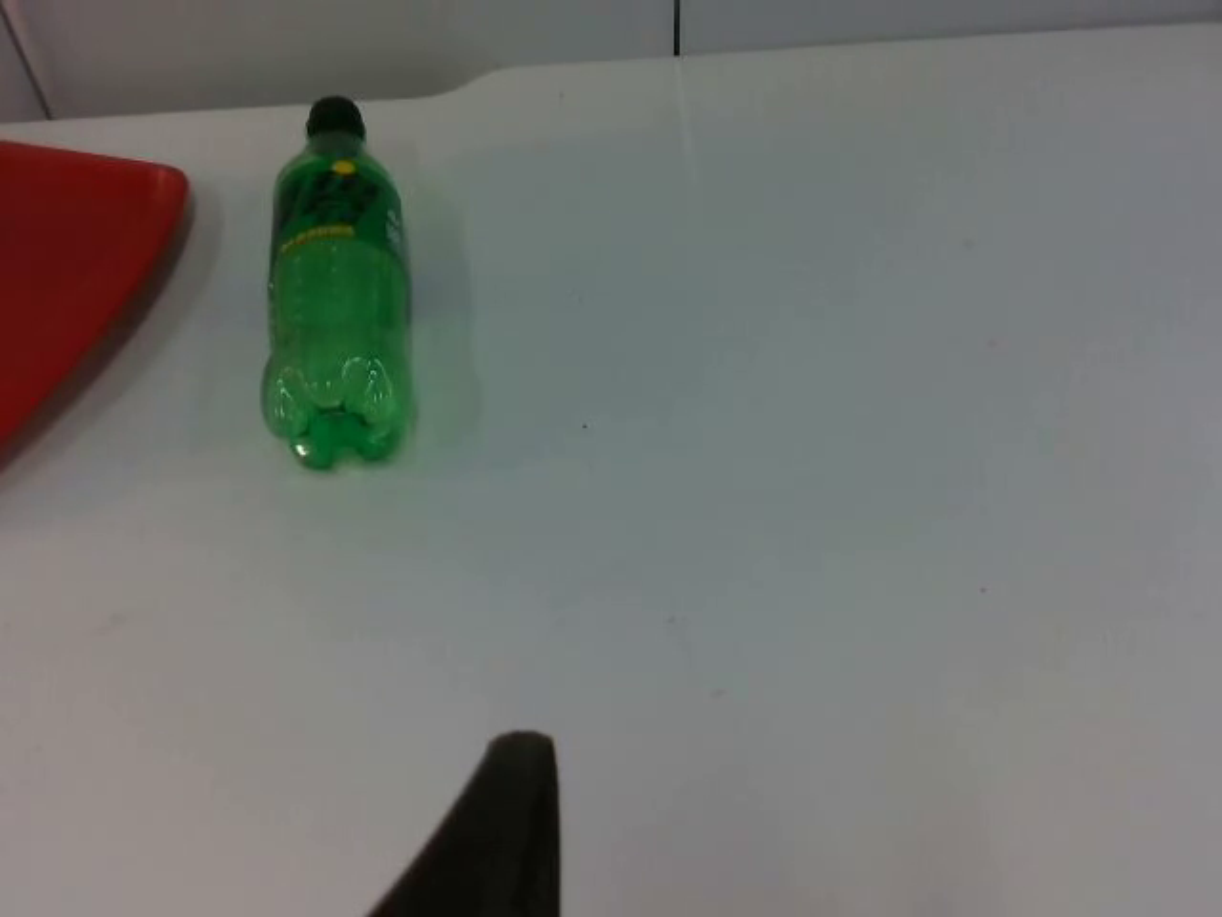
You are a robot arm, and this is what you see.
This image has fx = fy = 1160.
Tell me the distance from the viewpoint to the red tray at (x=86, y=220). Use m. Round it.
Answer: 0.63 m
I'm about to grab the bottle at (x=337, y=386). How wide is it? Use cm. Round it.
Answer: 6 cm
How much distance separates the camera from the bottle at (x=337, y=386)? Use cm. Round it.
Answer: 49 cm
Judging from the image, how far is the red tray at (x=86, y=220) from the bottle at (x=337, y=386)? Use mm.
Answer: 244 mm
